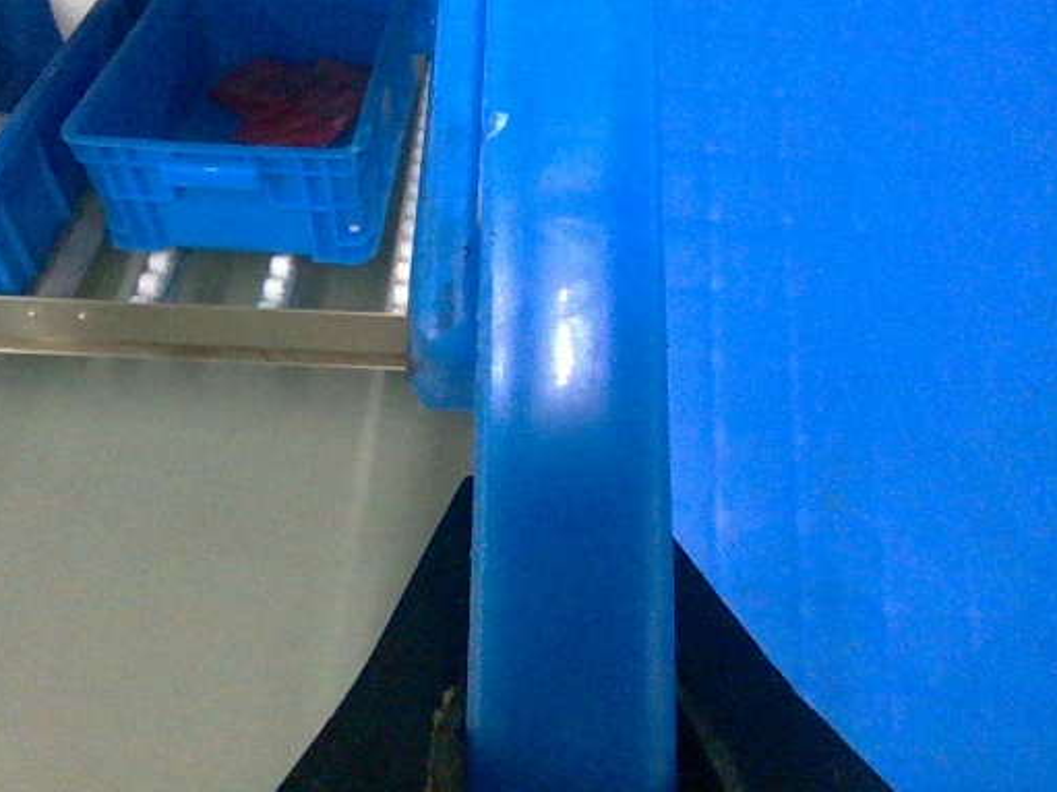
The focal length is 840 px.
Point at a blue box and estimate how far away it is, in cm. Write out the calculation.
Location: (176, 187)
Endpoints: (87, 95), (407, 116)
Span in pixels = √((407 − 87)² + (116 − 95)²) = 321 px
Actual span ≈ 35.5 cm
Distance = focal length × actual span / span in pixels = 840 × 35.5 / 321 = 92.9 cm
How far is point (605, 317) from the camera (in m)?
0.071
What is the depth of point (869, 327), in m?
0.239
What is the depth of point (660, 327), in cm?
7.1
